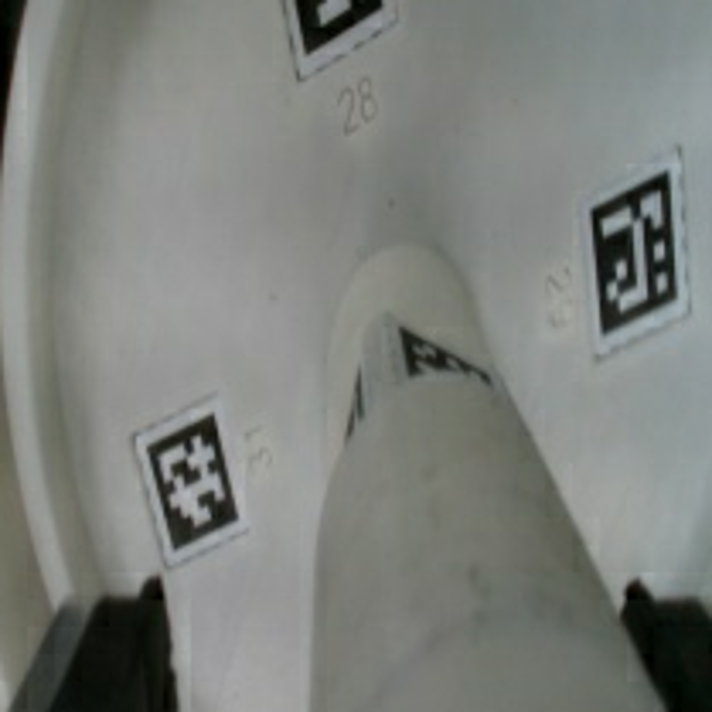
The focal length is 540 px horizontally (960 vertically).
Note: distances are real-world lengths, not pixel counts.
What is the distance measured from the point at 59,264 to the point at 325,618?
0.346 ft

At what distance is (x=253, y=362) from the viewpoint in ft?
0.482

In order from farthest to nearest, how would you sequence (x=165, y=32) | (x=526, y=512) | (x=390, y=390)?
1. (x=165, y=32)
2. (x=390, y=390)
3. (x=526, y=512)

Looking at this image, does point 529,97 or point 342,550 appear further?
point 529,97

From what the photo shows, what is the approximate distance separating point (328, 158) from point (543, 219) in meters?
0.056

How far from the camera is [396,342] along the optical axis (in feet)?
0.345

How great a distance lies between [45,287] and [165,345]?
0.030 metres

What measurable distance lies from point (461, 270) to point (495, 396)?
2.21 inches

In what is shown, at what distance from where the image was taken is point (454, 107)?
13.3 centimetres

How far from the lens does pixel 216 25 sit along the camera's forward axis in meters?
0.130

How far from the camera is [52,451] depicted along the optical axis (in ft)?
0.472

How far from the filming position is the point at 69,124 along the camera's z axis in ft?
0.437

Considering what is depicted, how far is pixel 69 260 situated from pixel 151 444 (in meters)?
0.034

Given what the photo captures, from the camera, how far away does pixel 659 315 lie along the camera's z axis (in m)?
0.143

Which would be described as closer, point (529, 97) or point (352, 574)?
point (352, 574)

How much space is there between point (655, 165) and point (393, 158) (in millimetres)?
66

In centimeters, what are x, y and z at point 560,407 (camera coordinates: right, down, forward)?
(5.6, 0.8, 14.9)

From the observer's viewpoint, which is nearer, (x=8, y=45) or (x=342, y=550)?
(x=342, y=550)

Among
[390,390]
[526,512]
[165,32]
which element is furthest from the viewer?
[165,32]

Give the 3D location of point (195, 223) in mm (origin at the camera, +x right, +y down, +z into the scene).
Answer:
(-41, -19, 139)

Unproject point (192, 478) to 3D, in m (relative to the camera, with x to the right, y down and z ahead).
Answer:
(-0.046, 0.020, 0.154)

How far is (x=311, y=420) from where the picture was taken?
0.150 meters

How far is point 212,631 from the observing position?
0.163 metres
